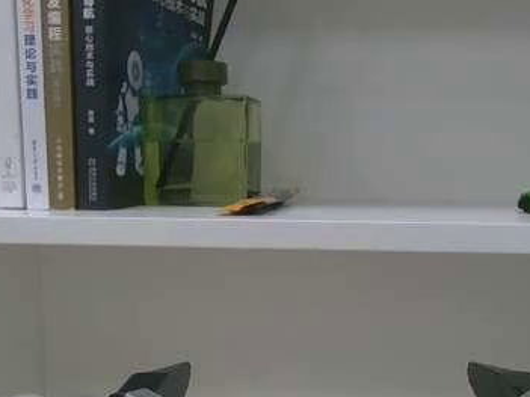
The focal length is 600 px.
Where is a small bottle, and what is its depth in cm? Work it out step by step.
Pixel: (201, 132)
Opposite edges: (144, 133), (260, 133)
Size in the image = 260 - 144 = 116 px
Real size ≈ 9.4 cm
Depth = focal length · real size / size in the image = 600 · 9.4 / 116 = 48.6 cm
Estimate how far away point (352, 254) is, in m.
0.60
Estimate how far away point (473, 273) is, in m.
0.59
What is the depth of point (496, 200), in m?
0.58
